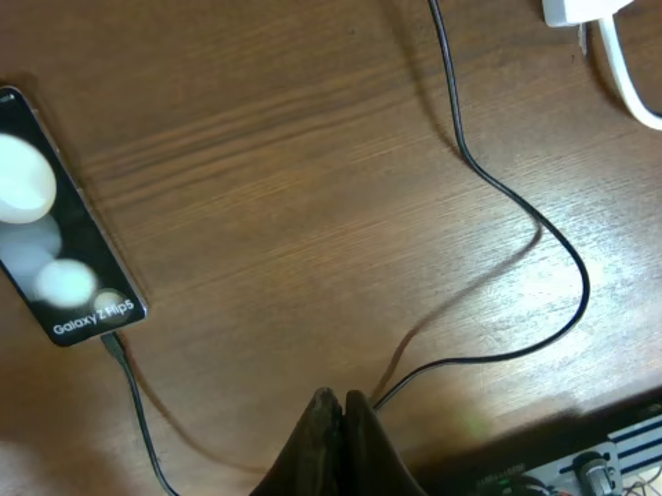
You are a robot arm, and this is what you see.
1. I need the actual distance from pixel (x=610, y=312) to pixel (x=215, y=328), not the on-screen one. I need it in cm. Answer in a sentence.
The straight-line distance between pixel (x=610, y=312) and pixel (x=215, y=328) is 31.6 centimetres.
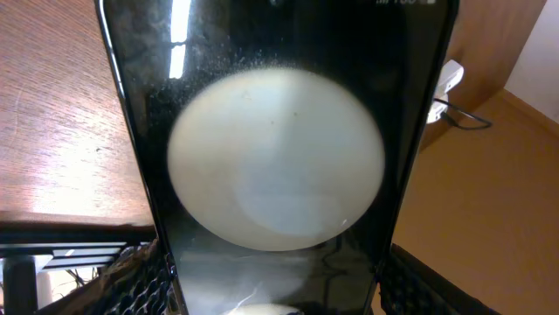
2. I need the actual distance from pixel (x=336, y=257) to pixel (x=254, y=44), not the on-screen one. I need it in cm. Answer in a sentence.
The straight-line distance between pixel (x=336, y=257) and pixel (x=254, y=44) is 7.0 centimetres.
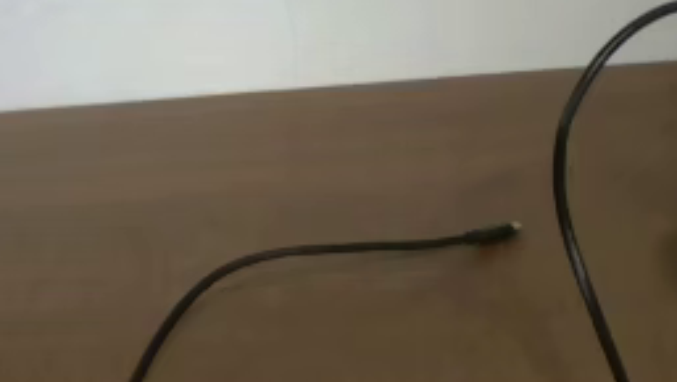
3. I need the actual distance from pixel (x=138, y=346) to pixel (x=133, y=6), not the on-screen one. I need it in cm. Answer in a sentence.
The straight-line distance between pixel (x=138, y=346) and pixel (x=133, y=6) is 30.4 centimetres.
